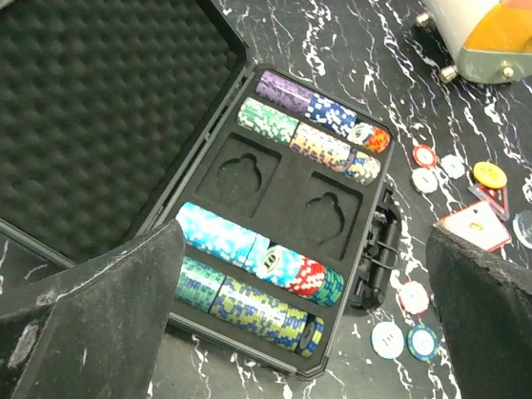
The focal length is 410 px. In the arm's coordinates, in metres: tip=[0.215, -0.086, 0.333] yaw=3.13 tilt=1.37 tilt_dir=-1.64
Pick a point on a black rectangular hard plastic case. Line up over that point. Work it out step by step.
Black rectangular hard plastic case: at (78, 133)
Where the gripper would land: (216, 328)
Offset right in the picture ≈ -0.147 m
Offset up in the picture ≈ 0.156 m
Picture right, in the arm's axes = (cos(yaw), sin(yaw)) = (cos(3.13), sin(3.13)) = (-1.000, 0.012)
Picture up, in the arm's axes = (-sin(yaw), cos(yaw)) = (-0.012, -1.000)
Move = offset right × picture right + offset up × picture up = -0.147 × (-1.000, 0.012) + 0.156 × (-0.012, -1.000) = (0.145, -0.158) m
New position = tip + move = (0.215, -0.086) + (0.145, -0.158) = (0.360, -0.244) m
Distance to move = √(0.145² + (-0.158)²) = 0.214 m
Lined up already (within 0.02 m)? 0.214 ≥ 0.02, so no
